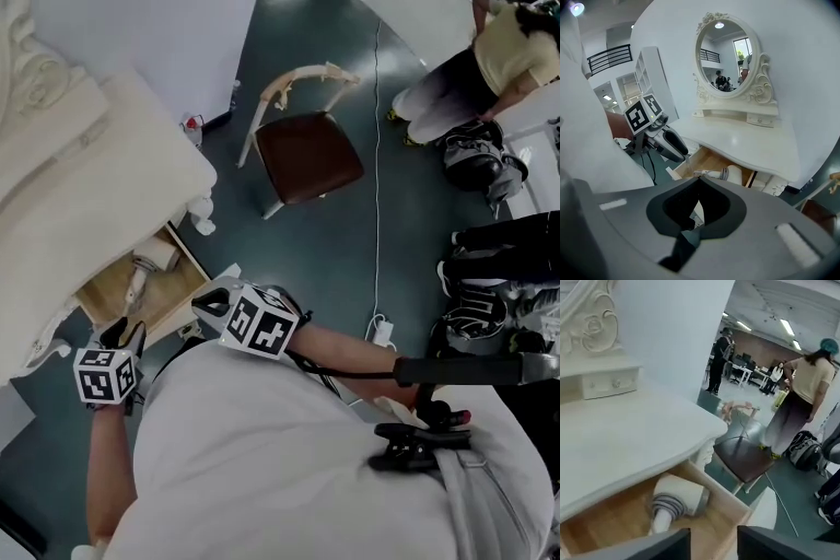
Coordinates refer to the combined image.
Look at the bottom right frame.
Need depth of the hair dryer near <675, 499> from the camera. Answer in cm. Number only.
27.1
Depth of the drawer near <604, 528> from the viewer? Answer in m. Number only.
0.223
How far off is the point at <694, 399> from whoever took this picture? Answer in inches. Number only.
41.5
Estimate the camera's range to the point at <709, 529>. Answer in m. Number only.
0.278
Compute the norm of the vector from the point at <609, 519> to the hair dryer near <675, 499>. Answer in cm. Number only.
15.9
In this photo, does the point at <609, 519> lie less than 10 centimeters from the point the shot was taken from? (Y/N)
N
